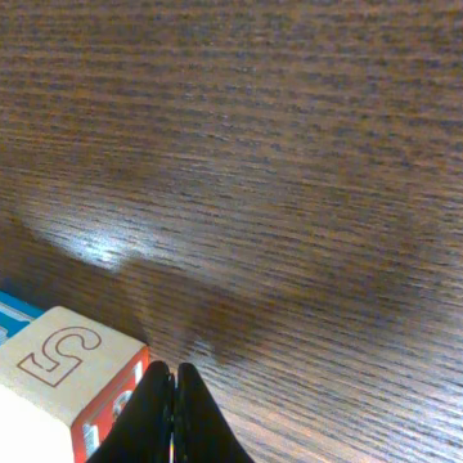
**Which way is the numbered block at (58, 378) from the gripper, left or right?**
left

